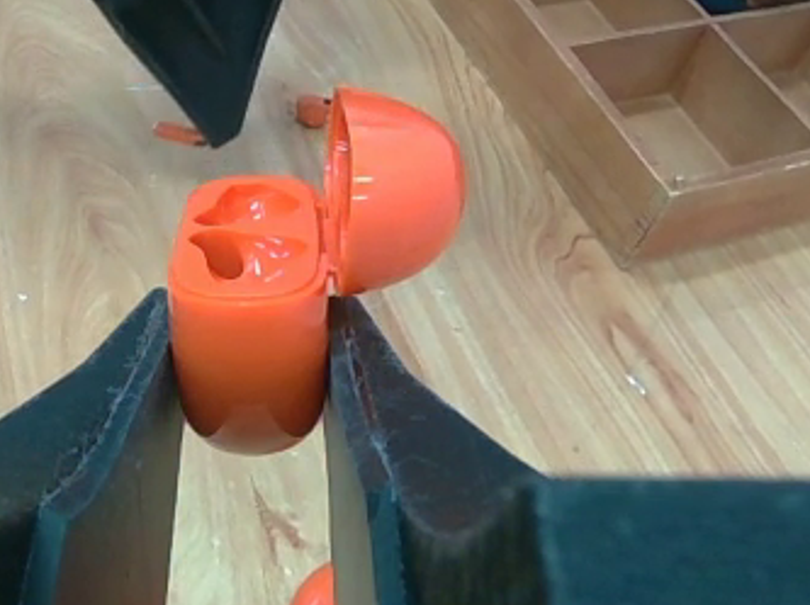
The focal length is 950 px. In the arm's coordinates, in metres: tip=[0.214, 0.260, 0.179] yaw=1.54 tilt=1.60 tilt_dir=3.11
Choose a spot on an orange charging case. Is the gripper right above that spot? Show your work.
Orange charging case: pixel (268, 246)
Spot straight below the gripper: (256, 317)
Gap right in the image ≈ -0.002 m
Gap up in the image ≈ -0.006 m, after correcting for the viewing angle (in raw pixels, the point is above the landing spot)
Image right, in the arm's axes = (cos(yaw), sin(yaw)) = (cos(1.54), sin(1.54)) = (0.031, 1.000)
Image up, in the arm's axes = (-sin(yaw), cos(yaw)) = (-1.000, 0.031)
Move = gap right * image right + gap up * image up = -0.002 * (0.031, 1.000) + (-0.006) * (-1.000, 0.031) = (0.006, -0.002) m
New position = tip + move = (0.214, 0.260) + (0.006, -0.002) = (0.220, 0.258) m
Length of the move = sqrt(0.006^2 + (-0.002)^2) = 0.006 m
Lined up (within 0.02 m)? 0.006 < 0.02, so yes
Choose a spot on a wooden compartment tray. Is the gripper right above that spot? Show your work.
Wooden compartment tray: pixel (689, 127)
Spot straight below the gripper: (256, 317)
Gap right in the image ≈ 0.227 m
Gap up in the image ≈ 0.244 m
Image right, in the arm's axes = (cos(yaw), sin(yaw)) = (cos(1.54), sin(1.54)) = (0.031, 1.000)
Image up, in the arm's axes = (-sin(yaw), cos(yaw)) = (-1.000, 0.031)
Move = gap right * image right + gap up * image up = 0.227 * (0.031, 1.000) + 0.244 * (-1.000, 0.031) = (-0.237, 0.235) m
New position = tip + move = (0.214, 0.260) + (-0.237, 0.235) = (-0.023, 0.495) m
Length of the move = sqrt((-0.237)^2 + 0.235^2) = 0.334 m
Lined up (within 0.02 m)? 0.334 >= 0.02, so no
